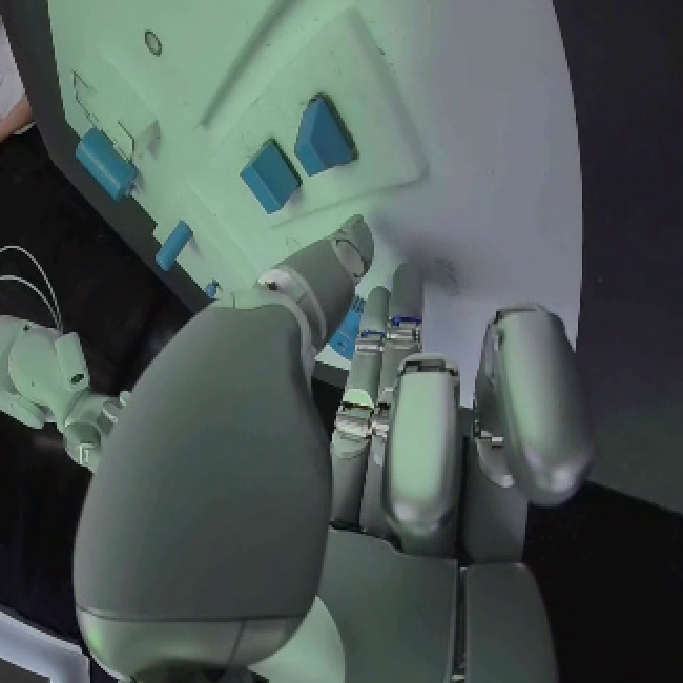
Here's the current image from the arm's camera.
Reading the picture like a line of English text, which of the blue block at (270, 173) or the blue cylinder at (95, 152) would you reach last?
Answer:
the blue block
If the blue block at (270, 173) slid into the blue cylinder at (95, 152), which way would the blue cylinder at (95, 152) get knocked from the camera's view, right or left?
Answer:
left
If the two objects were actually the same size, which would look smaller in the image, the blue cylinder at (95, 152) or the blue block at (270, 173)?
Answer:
the blue cylinder
